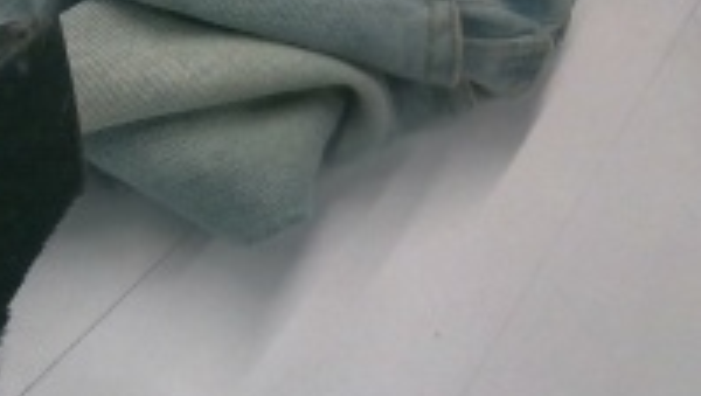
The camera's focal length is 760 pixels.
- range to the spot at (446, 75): 21.3 cm
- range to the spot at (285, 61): 19.7 cm
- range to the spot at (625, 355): 24.7 cm
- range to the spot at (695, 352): 25.4 cm
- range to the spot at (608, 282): 25.8 cm
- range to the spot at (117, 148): 19.9 cm
